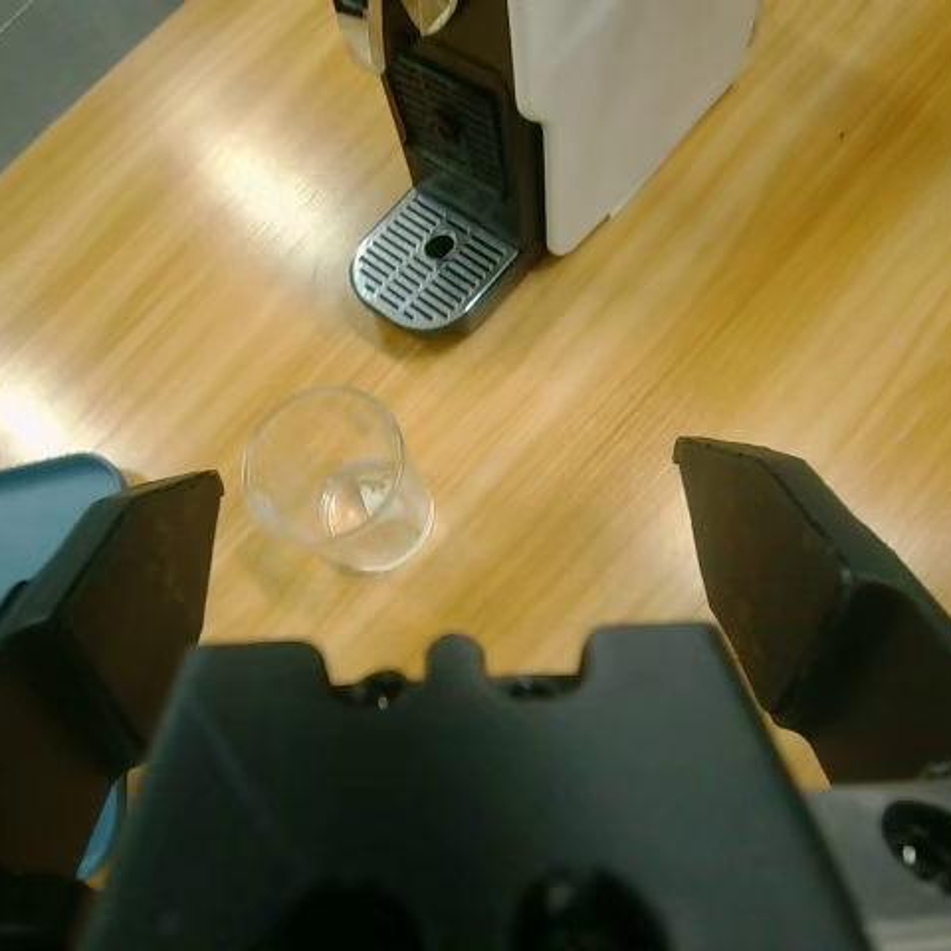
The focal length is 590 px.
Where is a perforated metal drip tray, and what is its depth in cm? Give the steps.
Position in the image: (426, 262)
Endpoints: (392, 319), (460, 217)
Span in the image = sqrt((460 - 392)^2 + (319 - 217)^2) = 123 px
Physical span ≈ 7.3 cm
Depth = focal length * physical span / span in the image = 590 * 7.3 / 123 = 35.0 cm
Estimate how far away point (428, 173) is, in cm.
32.6
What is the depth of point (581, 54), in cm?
23.7
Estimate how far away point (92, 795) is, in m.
0.081
